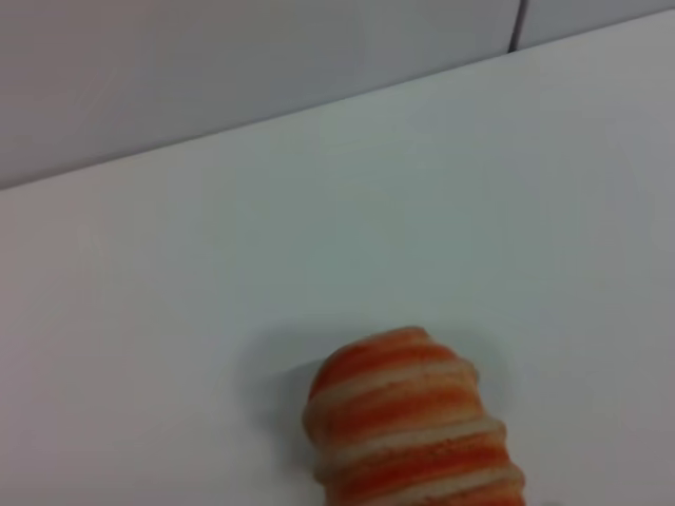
The spot at <569, 365> and the table at <159, 317> are 161 millimetres apart.
The distance between the camera and the spot at <529, 435> comes out to 229 millimetres.
Between the bread at <413, 425> and the table at <159, 317>, the one closer to the camera is the bread.
The 3D distance between the bread at <413, 425> and the spot at <378, 294> comes to 78 millimetres.
The spot at <441, 281> is at a depth of 262 millimetres.
The spot at <569, 365> has a depth from the camera of 241 millimetres.
The spot at <524, 459> lies at a distance from the spot at <441, 281> of about 74 millimetres.
